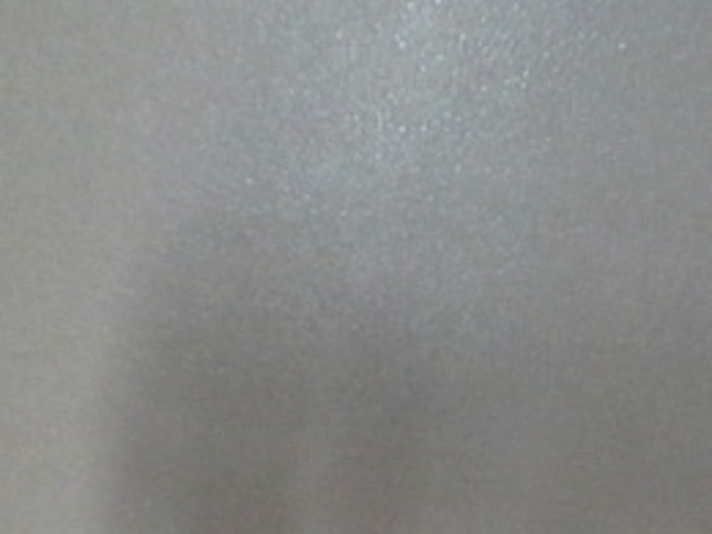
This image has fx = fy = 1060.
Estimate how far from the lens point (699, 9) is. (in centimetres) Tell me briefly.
15.9cm, roughly.
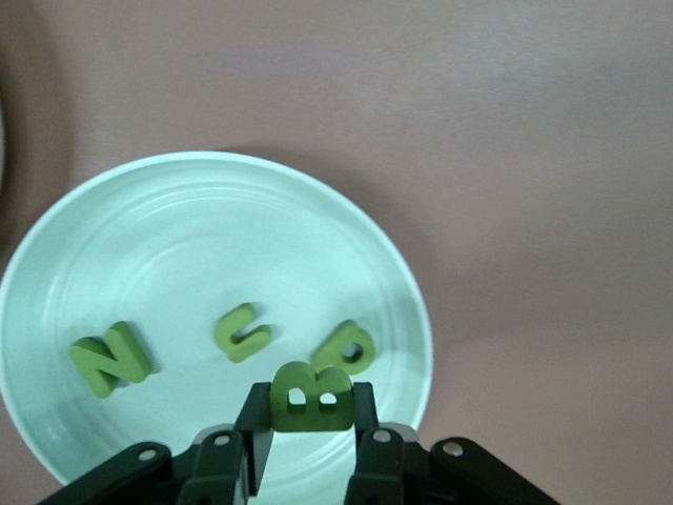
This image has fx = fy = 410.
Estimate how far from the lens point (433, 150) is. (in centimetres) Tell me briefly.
19.3cm, roughly.
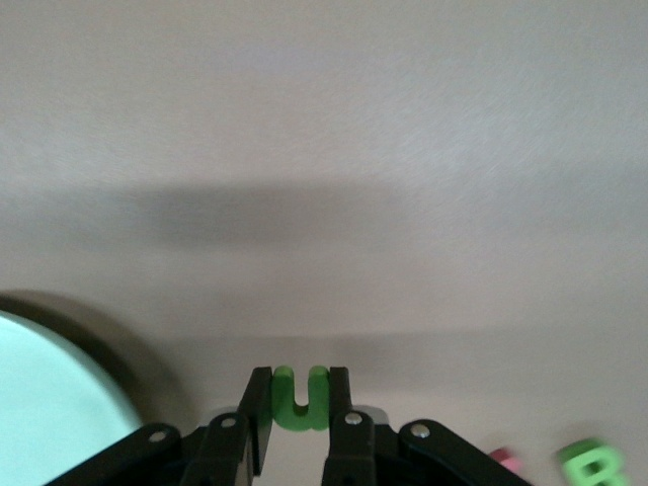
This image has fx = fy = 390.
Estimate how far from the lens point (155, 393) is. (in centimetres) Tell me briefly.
21.2cm, roughly.
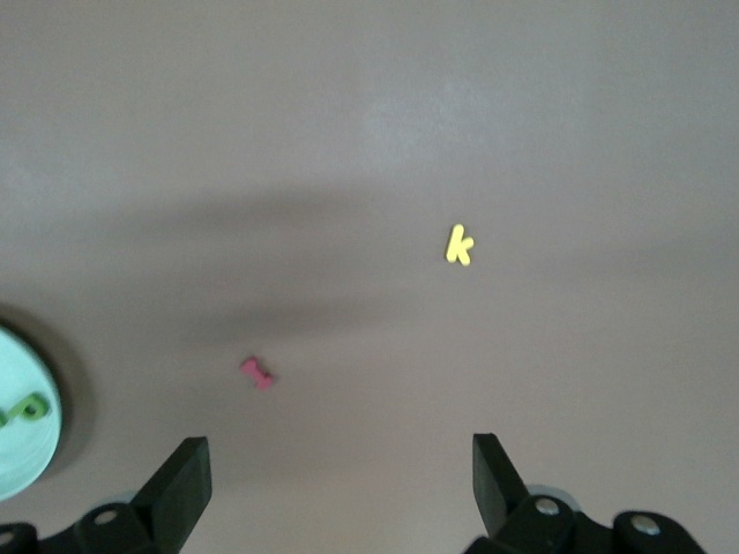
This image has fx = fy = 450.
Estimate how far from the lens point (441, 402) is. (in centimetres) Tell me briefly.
45.2cm, roughly.
